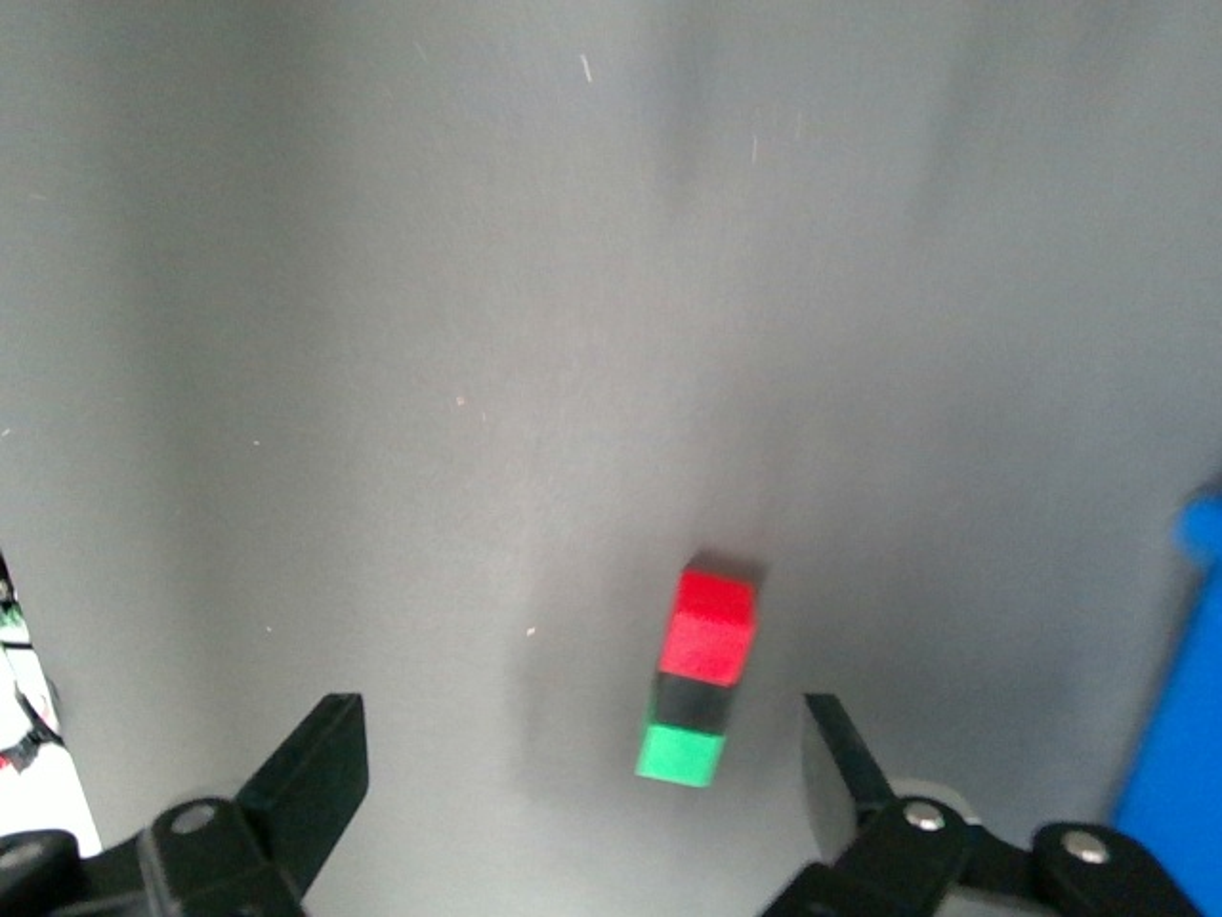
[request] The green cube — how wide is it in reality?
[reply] My estimate is 3.9 cm.
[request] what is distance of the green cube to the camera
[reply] I'd estimate 37.4 cm.
